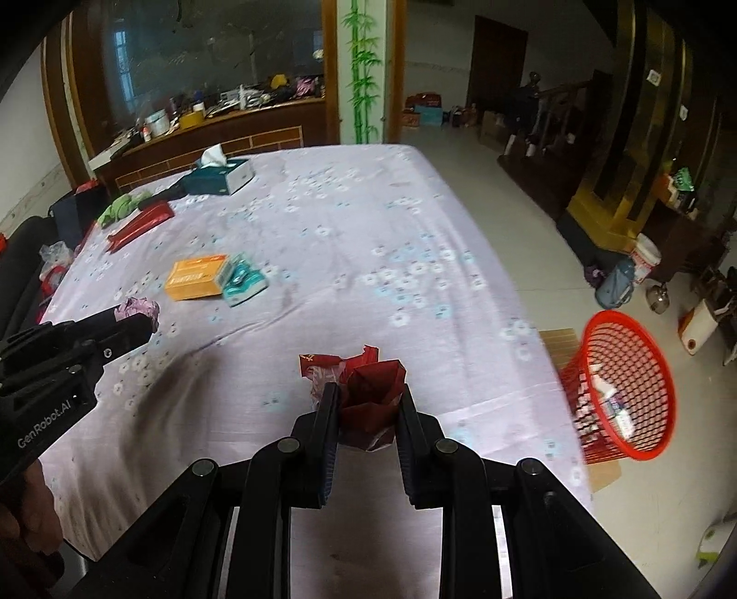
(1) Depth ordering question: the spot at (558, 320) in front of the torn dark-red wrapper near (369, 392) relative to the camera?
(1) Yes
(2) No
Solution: 2
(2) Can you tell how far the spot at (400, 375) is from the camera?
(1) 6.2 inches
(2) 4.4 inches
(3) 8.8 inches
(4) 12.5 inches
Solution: 2
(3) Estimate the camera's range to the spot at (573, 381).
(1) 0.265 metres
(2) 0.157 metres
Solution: 1
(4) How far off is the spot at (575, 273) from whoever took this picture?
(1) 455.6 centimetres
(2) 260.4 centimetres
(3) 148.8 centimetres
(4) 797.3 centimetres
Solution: 3
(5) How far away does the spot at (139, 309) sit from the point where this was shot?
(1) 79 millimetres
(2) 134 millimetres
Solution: 2
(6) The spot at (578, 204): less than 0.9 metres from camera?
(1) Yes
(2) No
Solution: 2
